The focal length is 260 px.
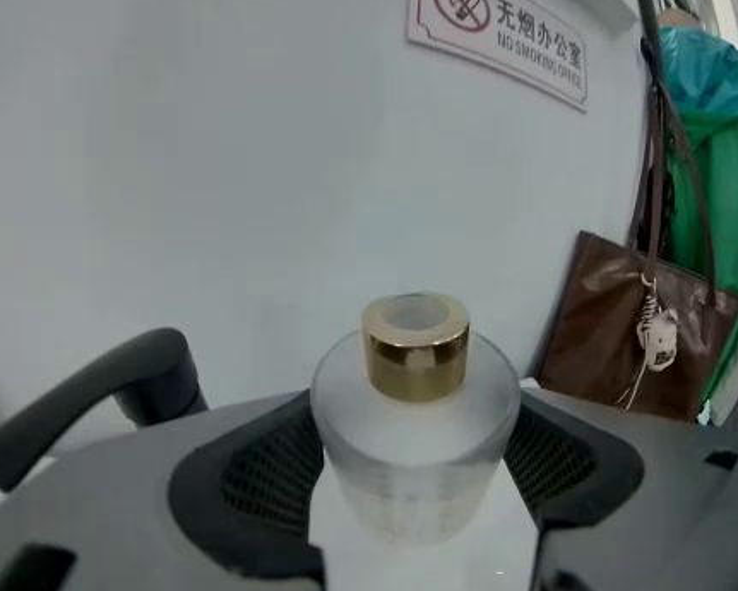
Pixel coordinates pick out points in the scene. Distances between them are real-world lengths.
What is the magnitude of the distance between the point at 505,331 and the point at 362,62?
1.055ft

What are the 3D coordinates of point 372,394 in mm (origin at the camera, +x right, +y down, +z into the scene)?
(1, 28, 72)

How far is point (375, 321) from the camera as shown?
0.066 m

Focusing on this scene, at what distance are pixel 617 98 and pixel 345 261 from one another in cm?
45.0

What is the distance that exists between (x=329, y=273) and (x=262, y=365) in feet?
0.346

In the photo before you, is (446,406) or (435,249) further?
(435,249)

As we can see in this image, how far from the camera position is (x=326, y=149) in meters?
0.178

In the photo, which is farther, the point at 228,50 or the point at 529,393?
the point at 228,50

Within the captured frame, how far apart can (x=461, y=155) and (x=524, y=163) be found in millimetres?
82

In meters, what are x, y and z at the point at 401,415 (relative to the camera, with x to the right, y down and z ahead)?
(0.008, 0.033, 0.067)

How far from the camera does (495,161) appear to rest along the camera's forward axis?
0.210 m

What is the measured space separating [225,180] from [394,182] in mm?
131

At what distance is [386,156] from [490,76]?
5.42 inches

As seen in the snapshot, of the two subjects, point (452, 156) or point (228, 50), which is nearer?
point (228, 50)

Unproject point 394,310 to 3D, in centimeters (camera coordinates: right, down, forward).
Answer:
(0.7, 0.4, 6.9)

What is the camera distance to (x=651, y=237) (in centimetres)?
21.8

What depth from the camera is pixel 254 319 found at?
0.214 meters

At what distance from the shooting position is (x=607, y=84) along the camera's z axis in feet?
0.637

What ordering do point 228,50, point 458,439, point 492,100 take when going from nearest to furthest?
point 458,439 → point 228,50 → point 492,100

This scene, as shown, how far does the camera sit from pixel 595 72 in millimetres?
185

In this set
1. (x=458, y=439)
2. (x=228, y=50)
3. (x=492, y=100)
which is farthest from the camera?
(x=492, y=100)

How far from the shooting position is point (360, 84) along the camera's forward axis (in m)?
0.163

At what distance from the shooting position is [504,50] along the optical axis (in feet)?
0.541
